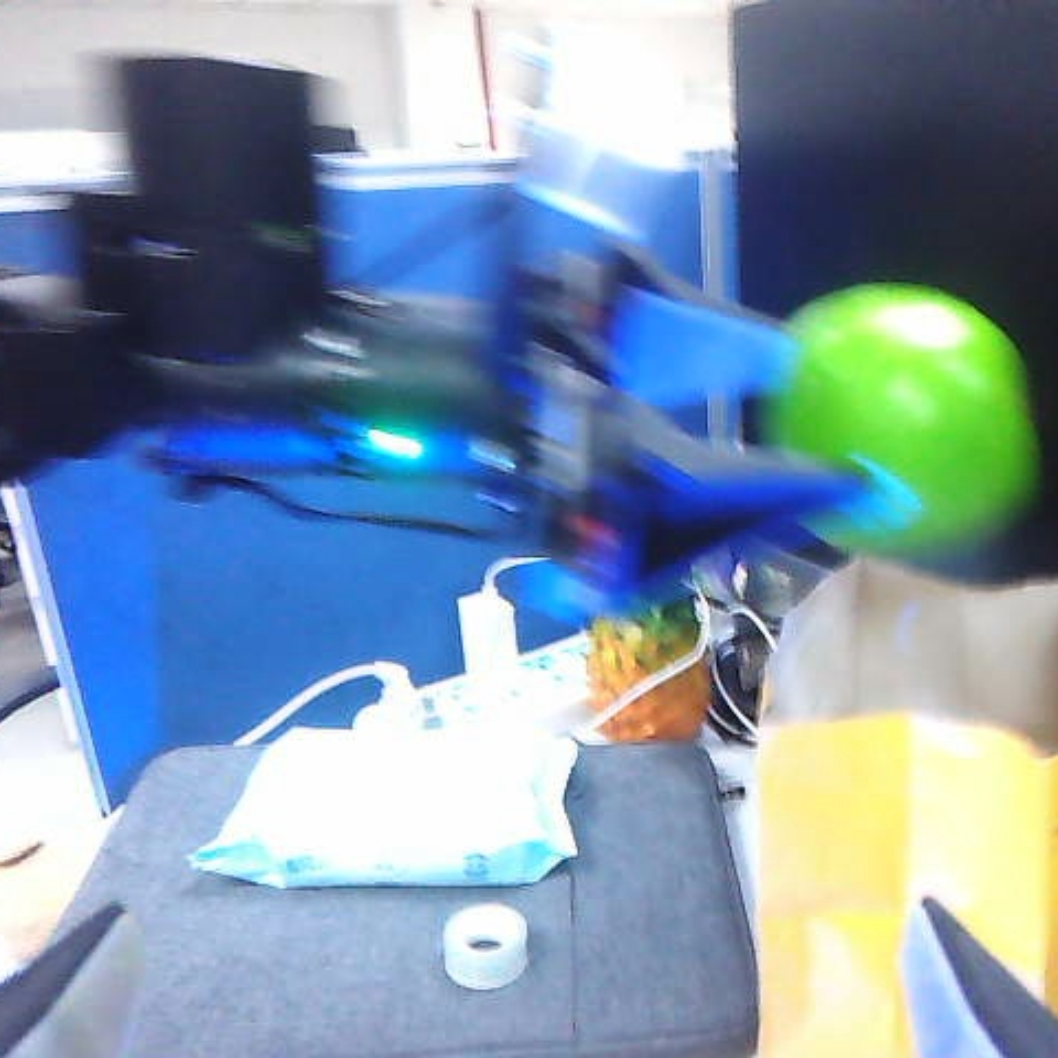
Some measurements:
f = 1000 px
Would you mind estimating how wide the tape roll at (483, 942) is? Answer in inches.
Around 1.9 in, I'd say.

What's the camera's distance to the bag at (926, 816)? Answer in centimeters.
The camera is 29.6 cm from the bag at (926, 816).

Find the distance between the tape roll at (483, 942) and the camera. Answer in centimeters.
Maybe 57.5 cm.

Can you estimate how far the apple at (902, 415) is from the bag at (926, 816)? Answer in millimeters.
Around 118 mm, point to point.

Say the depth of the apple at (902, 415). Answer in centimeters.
The apple at (902, 415) sits about 29.1 cm away.

